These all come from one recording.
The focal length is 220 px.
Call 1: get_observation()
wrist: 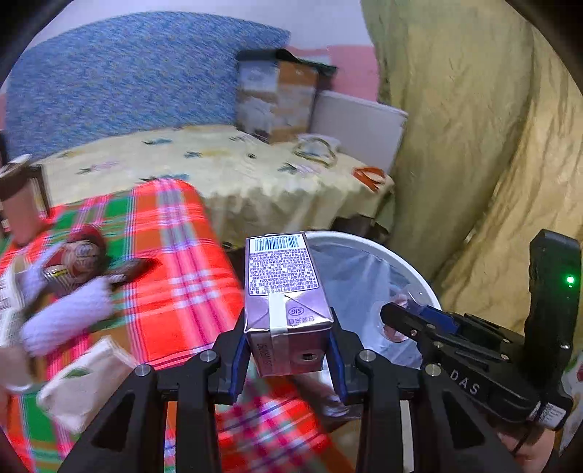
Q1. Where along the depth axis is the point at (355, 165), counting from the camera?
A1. 38.5 inches

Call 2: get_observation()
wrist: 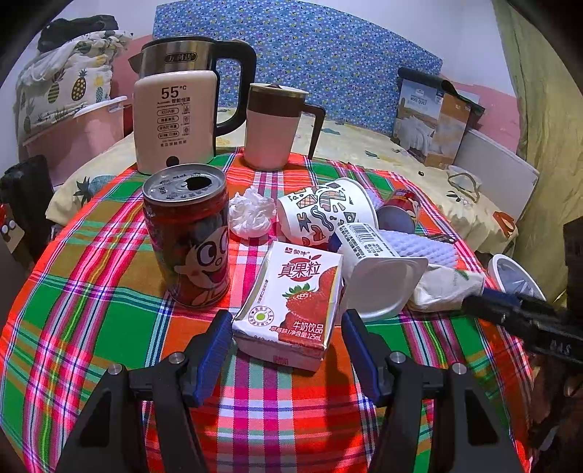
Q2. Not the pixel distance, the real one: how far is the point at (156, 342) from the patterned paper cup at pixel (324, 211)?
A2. 6.5 inches

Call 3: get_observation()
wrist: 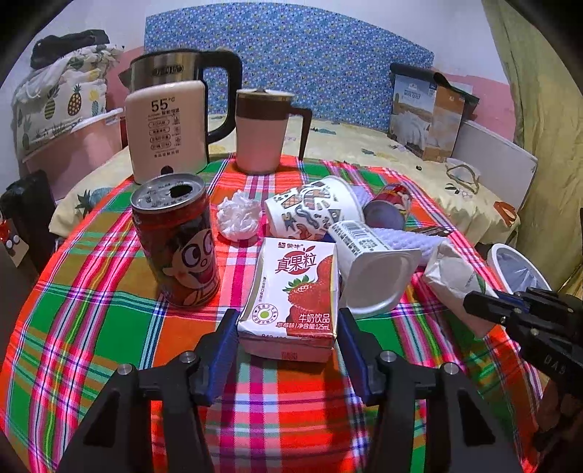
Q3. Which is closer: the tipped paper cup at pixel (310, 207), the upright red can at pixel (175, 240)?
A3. The upright red can

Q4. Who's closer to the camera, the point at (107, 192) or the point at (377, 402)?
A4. The point at (377, 402)

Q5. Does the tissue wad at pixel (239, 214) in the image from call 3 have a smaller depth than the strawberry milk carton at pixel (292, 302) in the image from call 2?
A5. No

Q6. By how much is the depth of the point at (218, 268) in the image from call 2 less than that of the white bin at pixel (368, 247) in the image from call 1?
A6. 7.8 inches

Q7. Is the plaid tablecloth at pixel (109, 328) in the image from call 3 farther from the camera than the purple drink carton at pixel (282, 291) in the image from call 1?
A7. Yes

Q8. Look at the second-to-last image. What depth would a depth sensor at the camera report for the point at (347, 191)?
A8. 7.8 inches

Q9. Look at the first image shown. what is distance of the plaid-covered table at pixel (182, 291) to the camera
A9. 7.8 inches

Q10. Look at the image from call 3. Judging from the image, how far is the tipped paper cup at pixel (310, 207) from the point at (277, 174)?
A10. 7.2 inches

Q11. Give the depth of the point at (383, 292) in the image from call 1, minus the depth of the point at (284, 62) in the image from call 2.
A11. -24.6 inches

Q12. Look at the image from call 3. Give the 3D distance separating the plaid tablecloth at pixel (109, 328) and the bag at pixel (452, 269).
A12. 10.8 inches

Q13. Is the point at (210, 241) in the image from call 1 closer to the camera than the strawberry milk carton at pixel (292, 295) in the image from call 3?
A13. No

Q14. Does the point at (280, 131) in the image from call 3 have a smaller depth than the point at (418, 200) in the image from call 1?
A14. Yes

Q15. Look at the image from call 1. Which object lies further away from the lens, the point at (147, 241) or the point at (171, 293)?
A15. The point at (147, 241)

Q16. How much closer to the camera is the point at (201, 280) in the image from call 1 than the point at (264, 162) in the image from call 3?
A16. 4.6 inches

